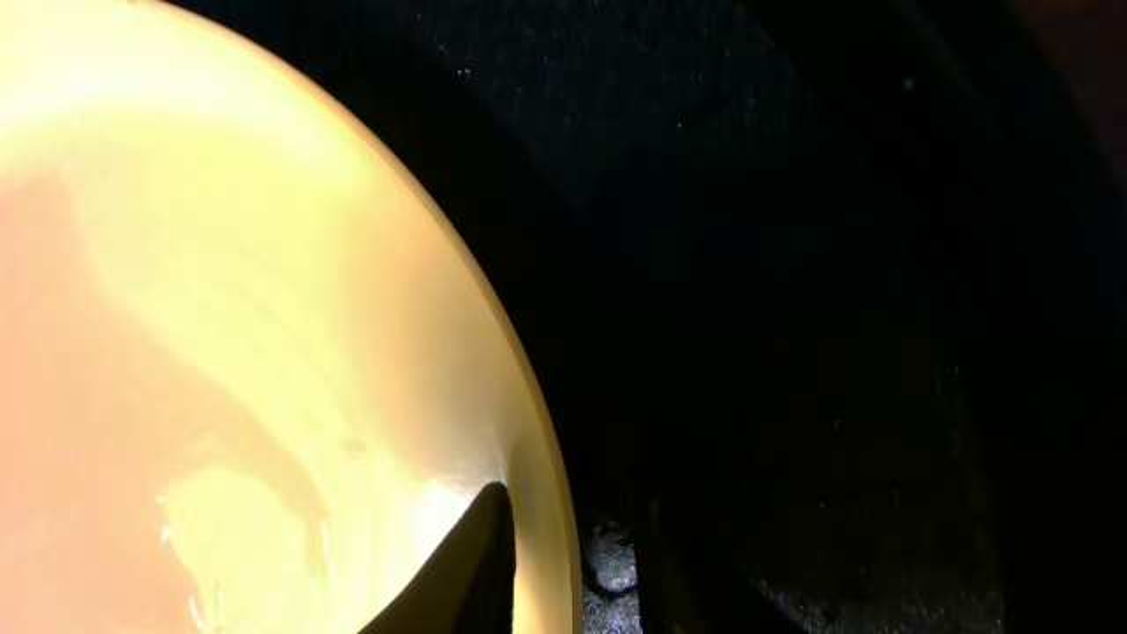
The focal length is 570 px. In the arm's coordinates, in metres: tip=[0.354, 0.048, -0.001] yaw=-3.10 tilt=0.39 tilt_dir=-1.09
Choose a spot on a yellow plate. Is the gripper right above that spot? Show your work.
Yellow plate: pixel (272, 402)
Going straight down, the gripper lands at: (560, 517)
Error right in the picture ≈ -0.058 m
Error up in the picture ≈ 0.016 m
Picture right, in the arm's axes = (cos(yaw), sin(yaw)) = (cos(-3.10), sin(-3.10)) = (-0.999, -0.042)
Picture up, in the arm's axes = (-sin(yaw), cos(yaw)) = (0.042, -0.999)
Move = error right · picture right + error up · picture up = -0.058 · (-0.999, -0.042) + 0.016 · (0.042, -0.999) = (0.059, -0.014) m
Goal = tip + move = (0.354, 0.048) + (0.059, -0.014) = (0.413, 0.034) m
Length of the move = √(0.059² + (-0.014)²) = 0.061 m
Lined up (within 0.02 m)? 0.061 ≥ 0.02, so no
